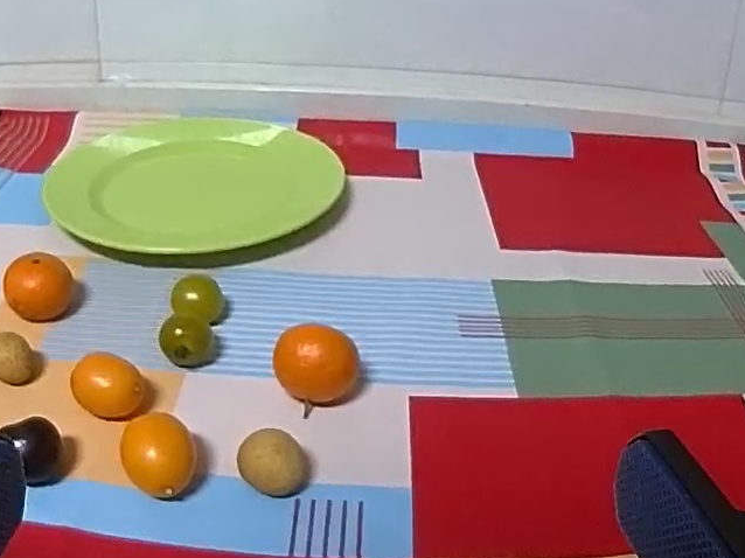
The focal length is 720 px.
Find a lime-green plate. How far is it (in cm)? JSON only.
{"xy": [189, 182], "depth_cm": 54.2}
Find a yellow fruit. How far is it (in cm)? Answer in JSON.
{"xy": [157, 446], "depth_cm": 27.6}
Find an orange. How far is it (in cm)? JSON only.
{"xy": [40, 288], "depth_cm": 37.6}
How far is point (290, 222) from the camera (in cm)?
46.1
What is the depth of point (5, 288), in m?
0.380
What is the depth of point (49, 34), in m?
0.625
